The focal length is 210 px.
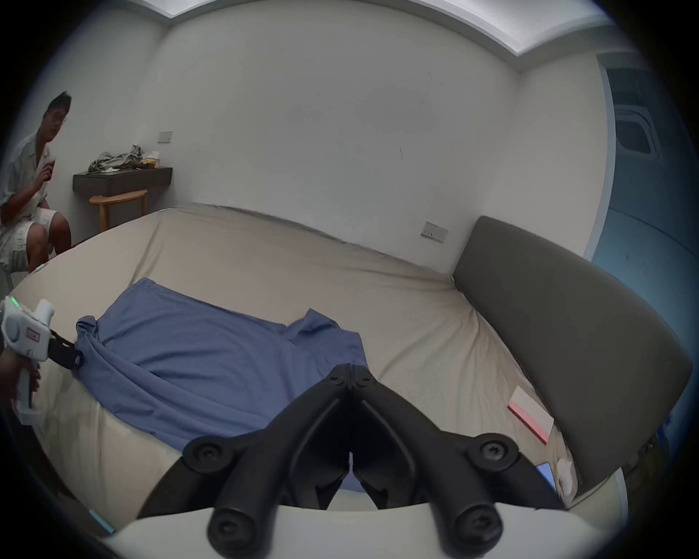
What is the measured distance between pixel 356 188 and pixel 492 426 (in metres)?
1.288

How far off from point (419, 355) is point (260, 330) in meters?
0.437

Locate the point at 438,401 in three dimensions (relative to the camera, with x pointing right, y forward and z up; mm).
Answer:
(212, 411, -291)

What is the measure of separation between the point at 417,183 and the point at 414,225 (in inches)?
10.72

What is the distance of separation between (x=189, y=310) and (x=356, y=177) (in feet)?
3.634

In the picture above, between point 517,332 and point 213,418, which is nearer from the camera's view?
point 213,418

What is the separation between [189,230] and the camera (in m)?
0.779

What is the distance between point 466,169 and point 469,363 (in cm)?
118.8

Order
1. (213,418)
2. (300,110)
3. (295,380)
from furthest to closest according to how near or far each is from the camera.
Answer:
(300,110) → (295,380) → (213,418)

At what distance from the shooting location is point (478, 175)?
1103mm

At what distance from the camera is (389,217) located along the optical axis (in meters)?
1.259

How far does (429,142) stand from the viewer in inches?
40.78

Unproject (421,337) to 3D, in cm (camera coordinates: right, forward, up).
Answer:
(23.3, 63.2, -18.5)

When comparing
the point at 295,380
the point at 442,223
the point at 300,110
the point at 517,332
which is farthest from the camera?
the point at 442,223

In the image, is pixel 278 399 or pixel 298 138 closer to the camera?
pixel 278 399

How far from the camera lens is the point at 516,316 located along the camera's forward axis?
723 mm

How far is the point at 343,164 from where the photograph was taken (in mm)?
1119

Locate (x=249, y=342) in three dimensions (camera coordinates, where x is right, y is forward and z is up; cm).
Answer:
(-21.9, 41.2, -13.7)

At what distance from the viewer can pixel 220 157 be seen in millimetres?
1066

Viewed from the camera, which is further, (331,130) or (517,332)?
(331,130)

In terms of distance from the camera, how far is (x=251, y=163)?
3.605 ft

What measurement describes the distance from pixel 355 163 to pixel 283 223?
0.581m

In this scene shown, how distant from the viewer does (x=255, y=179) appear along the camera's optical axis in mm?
1151
